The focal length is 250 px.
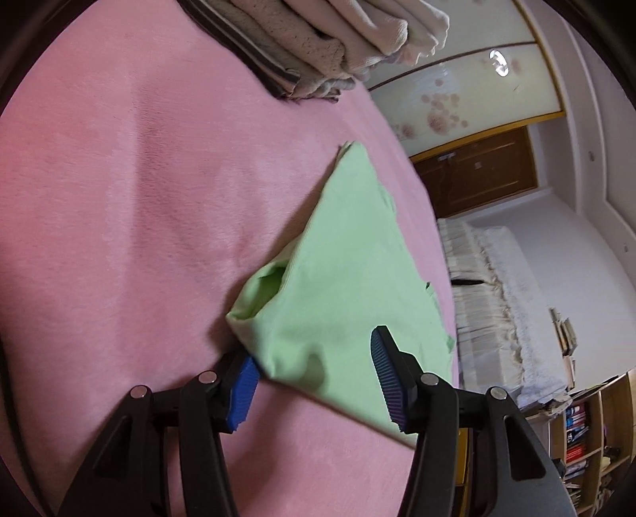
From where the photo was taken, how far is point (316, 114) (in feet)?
0.89

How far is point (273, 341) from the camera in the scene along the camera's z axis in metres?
0.12

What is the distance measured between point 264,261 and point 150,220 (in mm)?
62

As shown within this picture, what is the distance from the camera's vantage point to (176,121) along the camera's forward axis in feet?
0.32

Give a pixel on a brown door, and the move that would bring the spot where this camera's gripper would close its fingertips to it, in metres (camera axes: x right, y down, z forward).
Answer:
(476,171), offset (1.930, -1.213, 2.195)

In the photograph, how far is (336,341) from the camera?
154mm

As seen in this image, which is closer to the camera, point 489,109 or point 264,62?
point 264,62

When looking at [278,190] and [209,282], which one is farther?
[278,190]

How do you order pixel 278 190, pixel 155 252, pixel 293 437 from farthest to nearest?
pixel 278 190
pixel 293 437
pixel 155 252

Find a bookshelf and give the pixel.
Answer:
(580,438)

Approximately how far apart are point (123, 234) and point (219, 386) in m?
0.07

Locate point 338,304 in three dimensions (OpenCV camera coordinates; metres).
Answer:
(0.015, 0.024, 0.162)

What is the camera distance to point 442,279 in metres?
0.72

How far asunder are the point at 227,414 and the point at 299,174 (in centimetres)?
16.7

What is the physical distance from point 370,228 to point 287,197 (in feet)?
0.36

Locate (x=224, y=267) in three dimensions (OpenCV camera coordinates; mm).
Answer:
(-42, -1, 105)

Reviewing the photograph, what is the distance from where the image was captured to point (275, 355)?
0.376 feet

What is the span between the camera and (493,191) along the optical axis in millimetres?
2416

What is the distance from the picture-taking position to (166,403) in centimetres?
6.2
